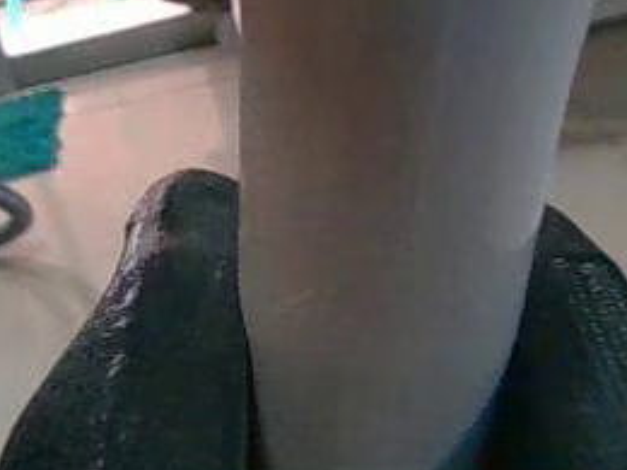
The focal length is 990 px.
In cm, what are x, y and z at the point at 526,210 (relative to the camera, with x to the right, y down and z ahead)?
(1.3, -0.1, 5.9)

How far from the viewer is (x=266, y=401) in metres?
0.07

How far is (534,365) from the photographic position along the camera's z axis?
0.230 feet

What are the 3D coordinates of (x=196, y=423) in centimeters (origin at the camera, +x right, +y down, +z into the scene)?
(-0.7, 1.1, 5.9)

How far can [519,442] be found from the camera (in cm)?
6.9

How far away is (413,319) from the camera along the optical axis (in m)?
0.06

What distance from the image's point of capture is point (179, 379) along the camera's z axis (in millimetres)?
61

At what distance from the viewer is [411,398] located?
0.06 m

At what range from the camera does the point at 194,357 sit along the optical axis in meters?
0.06

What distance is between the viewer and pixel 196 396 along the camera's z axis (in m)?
0.06

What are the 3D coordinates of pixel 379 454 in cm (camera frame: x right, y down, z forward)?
(0.4, 1.4, 6.7)

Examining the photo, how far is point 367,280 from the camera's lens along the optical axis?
5.8 cm
